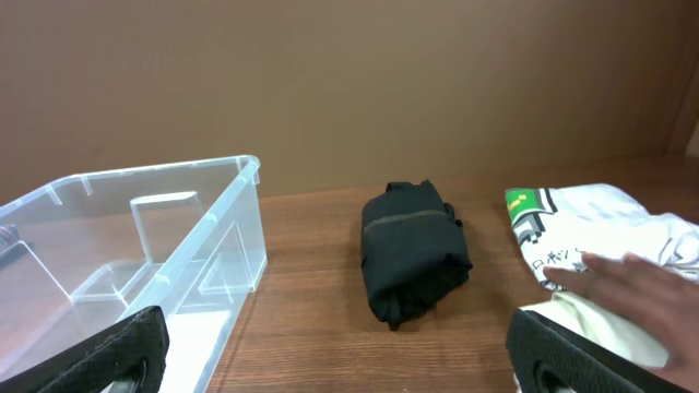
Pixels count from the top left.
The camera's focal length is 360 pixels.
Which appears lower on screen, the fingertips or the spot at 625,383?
The spot at 625,383.
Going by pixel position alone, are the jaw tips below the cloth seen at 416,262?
Yes.
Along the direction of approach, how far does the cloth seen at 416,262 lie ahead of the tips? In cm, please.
~19.2 cm.
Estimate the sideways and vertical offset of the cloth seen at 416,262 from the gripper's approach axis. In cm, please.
Right 6.2 cm, then down 11.5 cm.
